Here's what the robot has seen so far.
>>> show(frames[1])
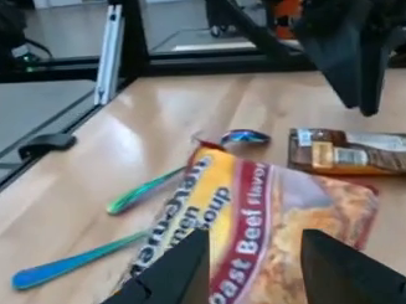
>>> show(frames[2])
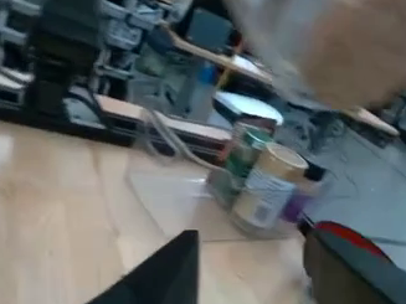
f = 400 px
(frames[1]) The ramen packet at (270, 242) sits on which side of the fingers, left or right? From what I can see, right.
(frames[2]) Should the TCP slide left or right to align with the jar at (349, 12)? Pretty sure it's right.
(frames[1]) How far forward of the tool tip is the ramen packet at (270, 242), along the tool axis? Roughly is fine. 6 cm more.
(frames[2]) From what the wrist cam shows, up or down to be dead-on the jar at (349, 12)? Up, in the image.
